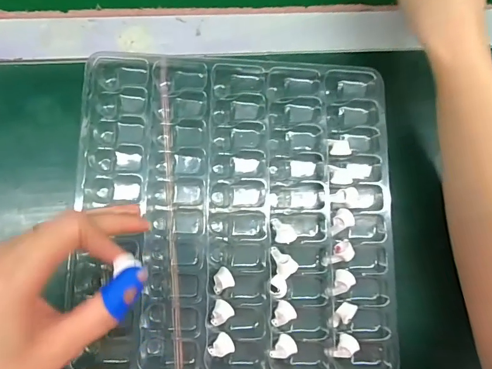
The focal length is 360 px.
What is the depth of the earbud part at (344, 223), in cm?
29.8
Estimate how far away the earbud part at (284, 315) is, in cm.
28.0
